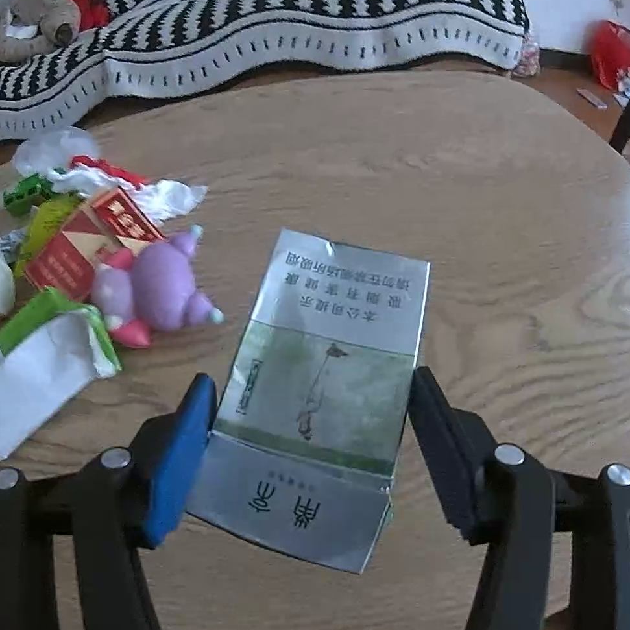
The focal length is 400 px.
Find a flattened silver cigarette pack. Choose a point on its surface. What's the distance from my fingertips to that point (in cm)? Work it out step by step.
Where the fingertips would meet: pixel (316, 391), depth ≈ 12.9 cm
Flattened silver cigarette pack: pixel (324, 375), depth ≈ 11.5 cm
Ahead = object depth - fingertip depth = 11.5 - 12.9 = -1.4 cm
Right of the fingertips ≈ 0.2 cm
Down from the fingertips ≈ -0.9 cm
Distance = sqrt(ahead^2 + right^2 + down^2) = sqrt((-1.4)^2 + 0.2^2 + (-0.9)^2) = 1.7 cm
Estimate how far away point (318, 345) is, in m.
0.120
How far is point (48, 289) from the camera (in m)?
0.187
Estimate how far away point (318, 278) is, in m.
0.131
